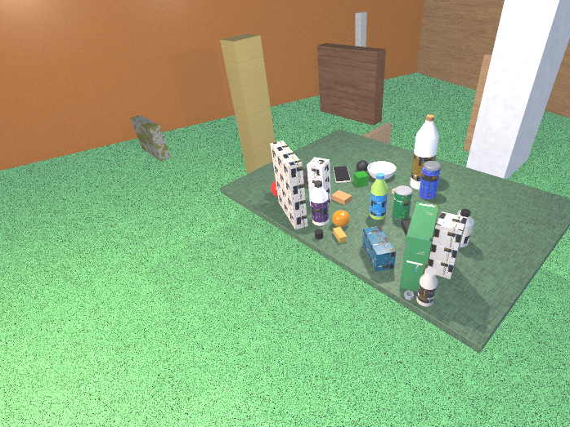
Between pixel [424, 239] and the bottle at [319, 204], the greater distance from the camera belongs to the bottle at [319, 204].
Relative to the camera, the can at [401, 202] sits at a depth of 4.2 ft.
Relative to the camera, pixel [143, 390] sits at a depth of 5.0 ft.
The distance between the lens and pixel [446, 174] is 5.1 ft.
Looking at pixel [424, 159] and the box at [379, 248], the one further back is pixel [424, 159].
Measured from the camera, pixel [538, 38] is 6.5 ft away.
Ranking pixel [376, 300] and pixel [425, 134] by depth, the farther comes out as pixel [376, 300].
